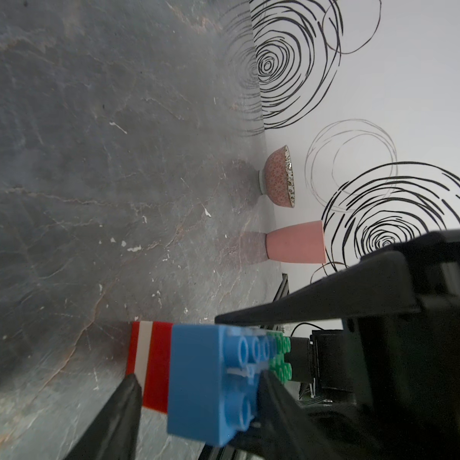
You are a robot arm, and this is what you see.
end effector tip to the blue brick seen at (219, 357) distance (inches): 0.8
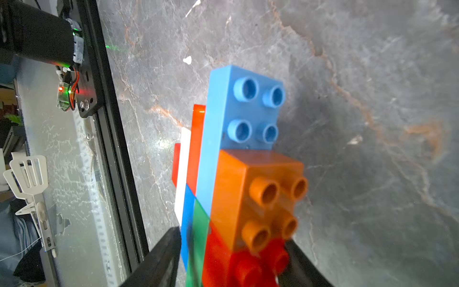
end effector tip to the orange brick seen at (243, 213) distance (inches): 1.8
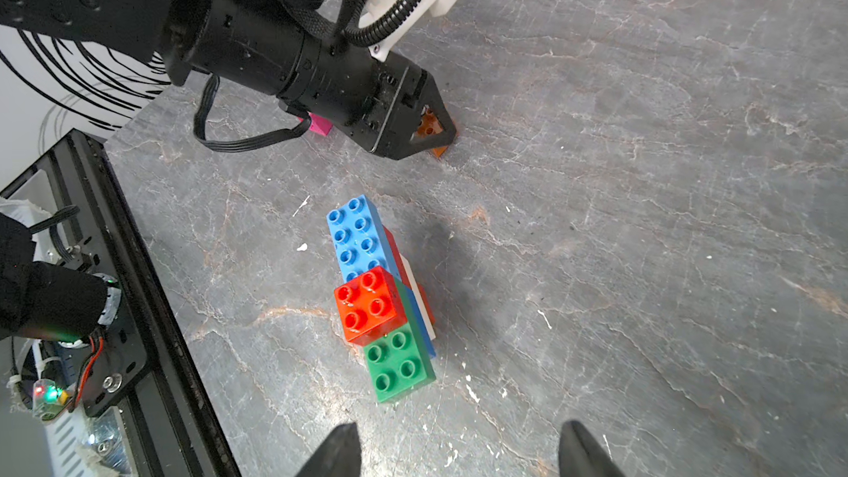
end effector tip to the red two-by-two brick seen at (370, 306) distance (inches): 4.7
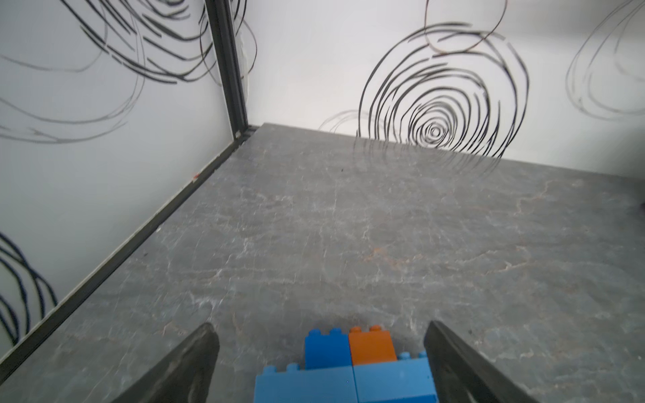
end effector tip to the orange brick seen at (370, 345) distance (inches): 3.5
